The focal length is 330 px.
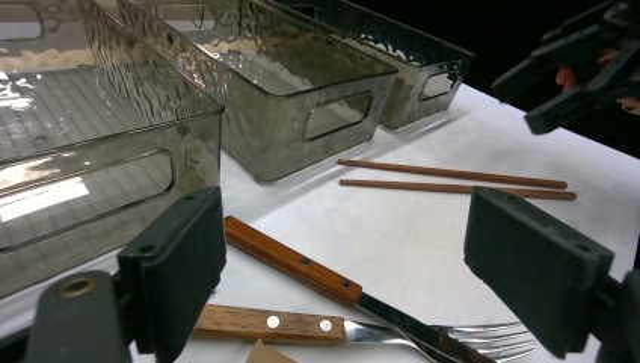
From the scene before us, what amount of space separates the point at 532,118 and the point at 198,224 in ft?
0.905

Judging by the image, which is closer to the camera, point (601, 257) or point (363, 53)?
point (601, 257)

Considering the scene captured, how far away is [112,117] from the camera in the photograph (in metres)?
0.283

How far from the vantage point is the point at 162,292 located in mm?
64

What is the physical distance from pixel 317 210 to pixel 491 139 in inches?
11.14

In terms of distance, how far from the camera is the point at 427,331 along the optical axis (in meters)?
0.178

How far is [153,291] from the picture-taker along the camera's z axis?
6.3 cm

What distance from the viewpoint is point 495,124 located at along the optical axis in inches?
17.96

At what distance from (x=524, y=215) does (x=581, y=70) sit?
0.296 metres

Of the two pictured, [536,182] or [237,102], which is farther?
[536,182]

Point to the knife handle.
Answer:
[292,262]

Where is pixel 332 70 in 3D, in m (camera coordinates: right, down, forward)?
(0.014, -0.123, 0.360)

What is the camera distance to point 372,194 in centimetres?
27.8

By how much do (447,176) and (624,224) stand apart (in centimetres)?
18.2

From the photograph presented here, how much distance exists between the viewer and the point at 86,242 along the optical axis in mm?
169

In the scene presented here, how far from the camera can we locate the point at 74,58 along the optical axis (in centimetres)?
33.5

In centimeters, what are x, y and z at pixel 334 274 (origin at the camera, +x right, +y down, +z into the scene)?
(0.8, 5.4, 19.2)

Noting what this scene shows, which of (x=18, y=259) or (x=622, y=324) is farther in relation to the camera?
(x=18, y=259)
